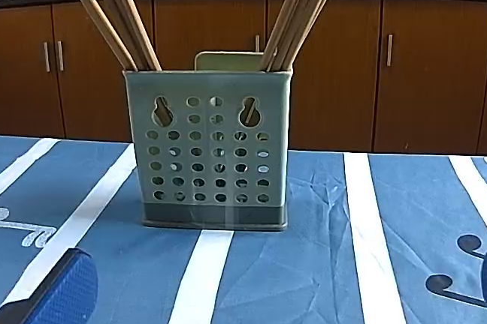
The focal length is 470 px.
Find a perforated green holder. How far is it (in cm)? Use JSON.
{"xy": [210, 128], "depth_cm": 36.8}
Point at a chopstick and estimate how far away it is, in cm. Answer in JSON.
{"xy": [101, 20], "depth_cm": 32.4}
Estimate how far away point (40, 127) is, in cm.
159.7
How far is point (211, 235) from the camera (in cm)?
39.0
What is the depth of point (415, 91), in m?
1.603
